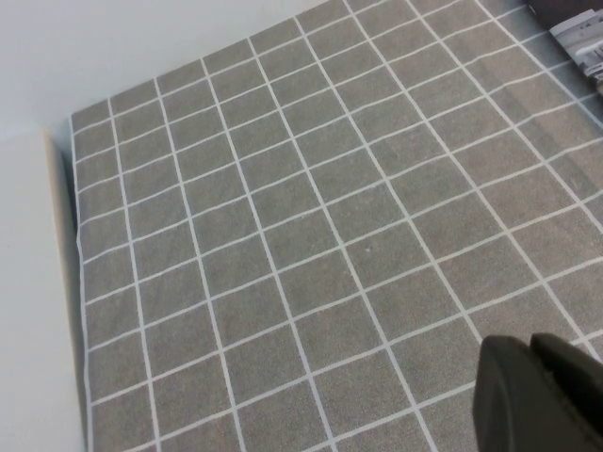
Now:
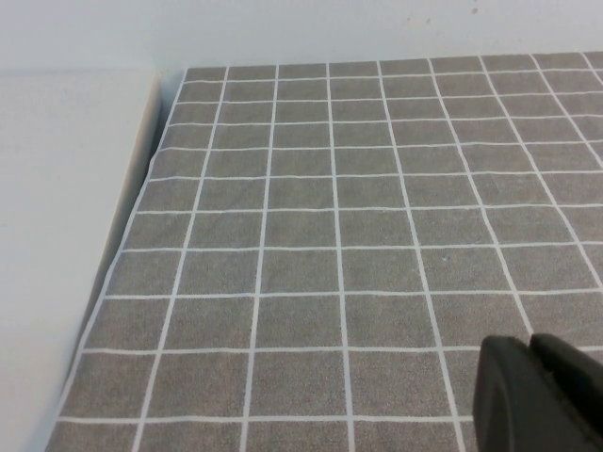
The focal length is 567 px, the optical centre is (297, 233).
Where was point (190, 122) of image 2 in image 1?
[97, 181]
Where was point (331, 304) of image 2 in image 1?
[285, 335]
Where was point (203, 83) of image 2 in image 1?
[91, 128]
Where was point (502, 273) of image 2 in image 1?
[419, 246]
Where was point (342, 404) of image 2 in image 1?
[322, 430]
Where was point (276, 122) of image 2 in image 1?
[177, 150]
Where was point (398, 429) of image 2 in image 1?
[372, 436]
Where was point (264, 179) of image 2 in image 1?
[187, 221]
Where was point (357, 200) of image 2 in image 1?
[276, 213]
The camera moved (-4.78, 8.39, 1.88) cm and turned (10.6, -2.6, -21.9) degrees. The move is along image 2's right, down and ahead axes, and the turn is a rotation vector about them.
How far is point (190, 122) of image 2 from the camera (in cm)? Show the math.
Same point in image 1: (97, 181)
Lens distortion: small
Corrected for the turn = (97, 181) rotated by (-10.6, 2.6, 21.9) degrees = (140, 219)
Shift in y = 219 - 122 = 97 px
Pixels from centre = 219 - 233 = -14 px
Depth = (focal length × move down - pixels from centre × move ahead) / shift = (567 × 8.39 - (-14) × 1.88) / 97 = (4757.13 - (-26.32)) / 97 = 4783.45 / 97 = 49.3 cm
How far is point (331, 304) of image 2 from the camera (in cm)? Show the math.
Same point in image 1: (285, 335)
Lens distortion: small
Corrected for the turn = (285, 335) rotated by (-10.6, 2.6, 21.9) degrees = (251, 438)
Shift in y = 438 - 304 = 134 px
Pixels from centre = 438 - 233 = 205 px
Depth = (focal length × move down - pixels from centre × move ahead) / shift = (567 × 8.39 - 205 × 1.88) / 134 = (4757.13 - 385.4) / 134 = 4371.73 / 134 = 32.6 cm
